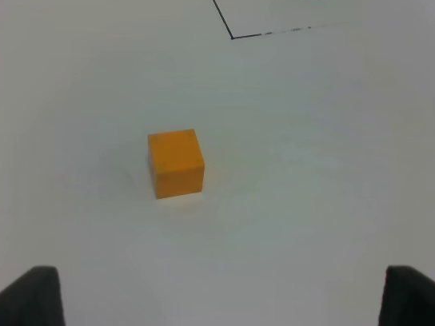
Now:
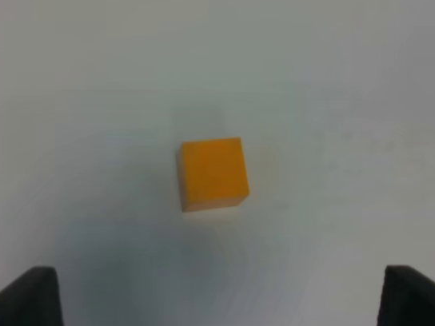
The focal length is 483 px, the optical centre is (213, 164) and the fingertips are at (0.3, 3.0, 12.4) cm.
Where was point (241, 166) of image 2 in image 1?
[196, 147]
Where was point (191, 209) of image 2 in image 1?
[162, 196]
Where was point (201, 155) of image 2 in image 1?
[164, 142]
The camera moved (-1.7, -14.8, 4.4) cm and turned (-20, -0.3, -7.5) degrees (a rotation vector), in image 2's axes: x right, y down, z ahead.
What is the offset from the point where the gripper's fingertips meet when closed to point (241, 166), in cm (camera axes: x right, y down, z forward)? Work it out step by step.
Same point in image 1: (196, 147)
Lens distortion: small
Without the rotation = (196, 147) rotated by (20, 0.3, 7.5) degrees = (212, -33)
Parallax in y = -33 - 166 = -199 px
Pixels from centre = -33 - 164 = -197 px
Depth = (focal length * move down - pixels from centre * move ahead) / parallax = (483 * (-14.8) - (-197) * 4.4) / (-199) = (-7148.4 - (-866.8)) / (-199) = -6281.6 / (-199) = 31.6 cm
Right of the camera = (x - centre x) * depth / focal length = (241 - 213) * 31.6 / 483 = 1.8 cm
Down from the camera = (y - centre y) * depth / focal length = (166 - 164) * 31.6 / 483 = 0.1 cm
Offset = (right, down, depth) - fingertips = (1.8, 0.1, 31.6) - (0.3, 3.0, 12.4) = (1.5, -2.9, 19.2) cm
Is that point where the fingertips would close? no
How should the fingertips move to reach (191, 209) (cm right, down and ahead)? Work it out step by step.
Same point in image 1: (162, 196)
Lens distortion: small
Without the rotation = (162, 196) rotated by (20, 0.3, 7.5) degrees = (170, 17)
Parallax in y = 17 - 209 = -192 px
Pixels from centre = 17 - 164 = -147 px
Depth = (focal length * move down - pixels from centre * move ahead) / parallax = (483 * (-14.8) - (-147) * 4.4) / (-192) = (-7148.4 - (-646.8)) / (-192) = -6501.6 / (-192) = 33.9 cm
Right of the camera = (x - centre x) * depth / focal length = (191 - 213) * 33.9 / 483 = -1.5 cm
Down from the camera = (y - centre y) * depth / focal length = (209 - 164) * 33.9 / 483 = 3.2 cm
Offset = (right, down, depth) - fingertips = (-1.5, 3.2, 33.9) - (0.3, 3.0, 12.4) = (-1.8, 0.2, 21.5) cm
Is that point where the fingertips would close? no
